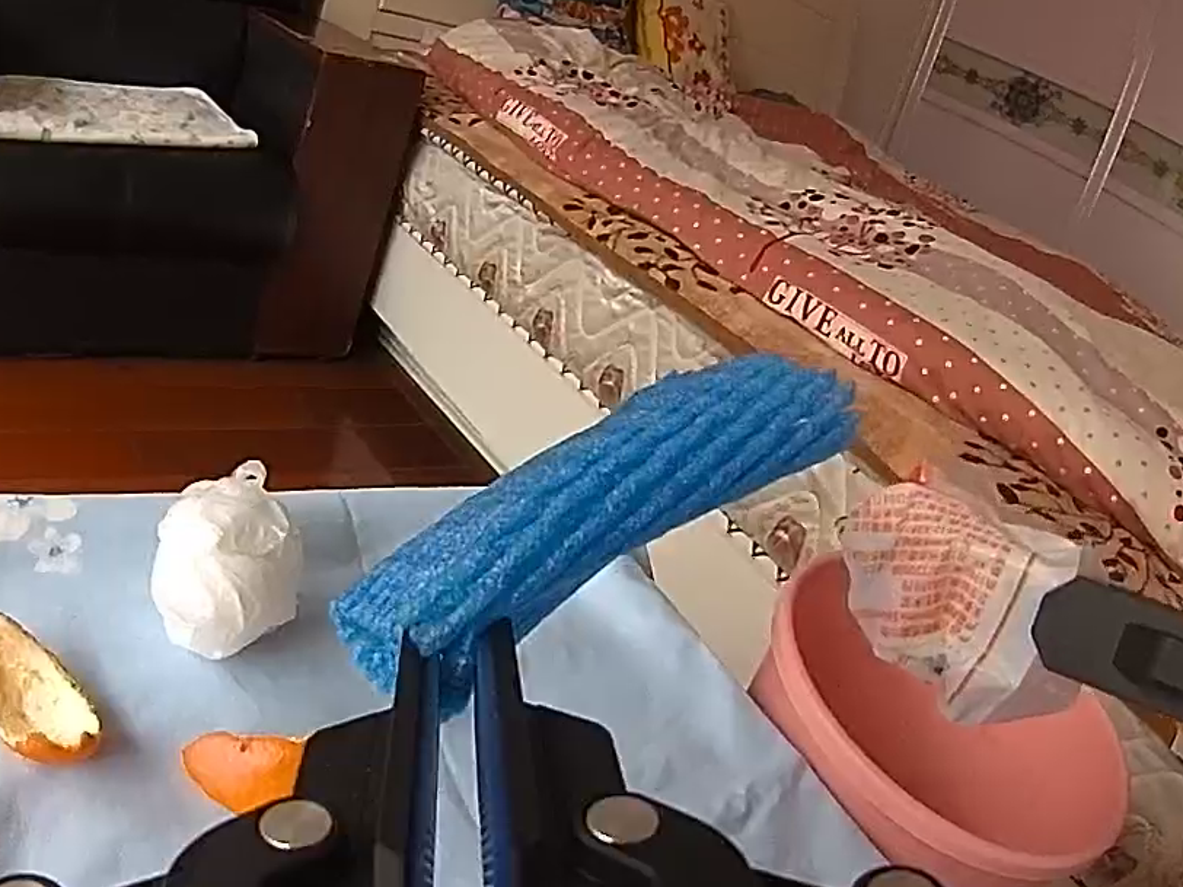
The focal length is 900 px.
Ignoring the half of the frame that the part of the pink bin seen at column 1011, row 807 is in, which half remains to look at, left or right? left
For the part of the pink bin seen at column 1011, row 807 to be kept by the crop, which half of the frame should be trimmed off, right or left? left
